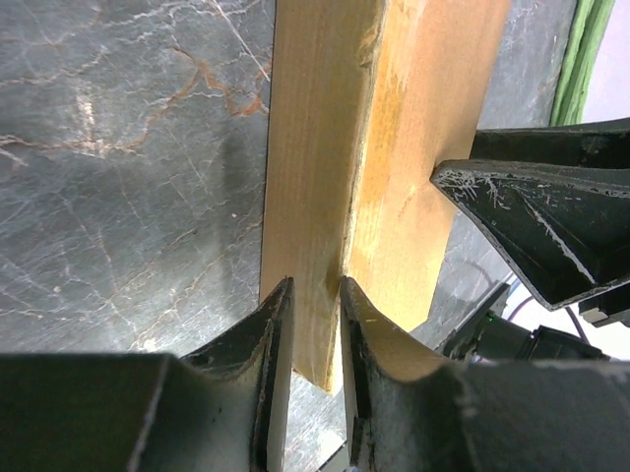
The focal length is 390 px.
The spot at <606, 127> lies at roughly 6.7 inches from the camera.
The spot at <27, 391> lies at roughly 1.3 inches from the camera.
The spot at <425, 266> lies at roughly 8.1 inches from the camera.
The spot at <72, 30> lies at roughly 4.0 inches from the camera.
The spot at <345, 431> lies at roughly 13.1 inches from the camera.
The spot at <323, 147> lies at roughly 5.4 inches from the camera.
